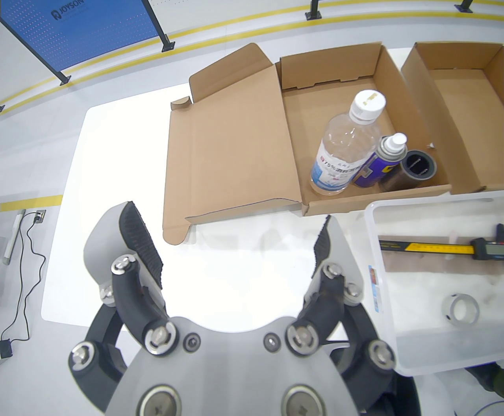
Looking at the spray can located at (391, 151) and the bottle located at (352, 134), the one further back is the spray can.
